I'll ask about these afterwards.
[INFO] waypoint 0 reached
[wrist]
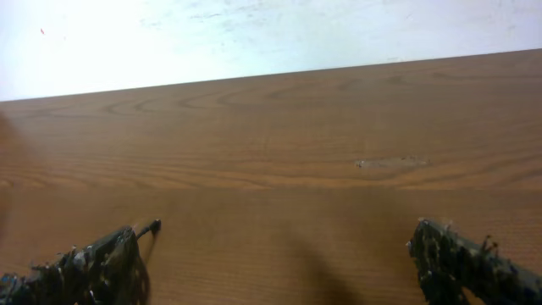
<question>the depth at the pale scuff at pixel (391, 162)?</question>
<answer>33.2 centimeters</answer>
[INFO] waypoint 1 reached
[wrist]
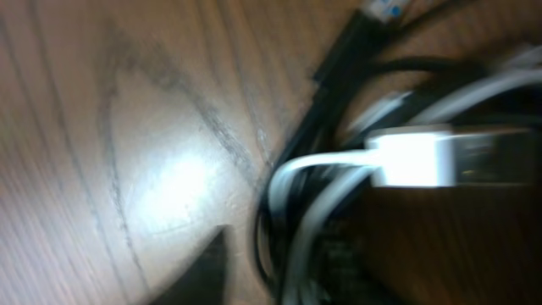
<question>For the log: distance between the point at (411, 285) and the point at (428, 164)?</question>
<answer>5.5 centimeters</answer>
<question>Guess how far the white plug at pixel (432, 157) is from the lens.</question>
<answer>8.1 centimeters</answer>
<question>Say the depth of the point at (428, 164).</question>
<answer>8.1 centimeters</answer>
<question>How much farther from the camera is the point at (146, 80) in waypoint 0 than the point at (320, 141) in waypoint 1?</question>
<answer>59.0 centimeters</answer>
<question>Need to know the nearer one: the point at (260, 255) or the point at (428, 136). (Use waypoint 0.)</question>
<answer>the point at (260, 255)</answer>
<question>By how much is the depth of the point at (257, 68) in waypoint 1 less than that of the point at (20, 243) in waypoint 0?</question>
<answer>23.4 centimeters</answer>
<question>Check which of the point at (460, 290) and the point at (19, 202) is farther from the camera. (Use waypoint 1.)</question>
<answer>the point at (19, 202)</answer>
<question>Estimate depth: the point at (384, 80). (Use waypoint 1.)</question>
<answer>9.8 centimeters</answer>
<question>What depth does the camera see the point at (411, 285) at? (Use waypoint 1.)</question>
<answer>10.6 centimeters</answer>
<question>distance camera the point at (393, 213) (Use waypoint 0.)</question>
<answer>27.8 centimeters</answer>
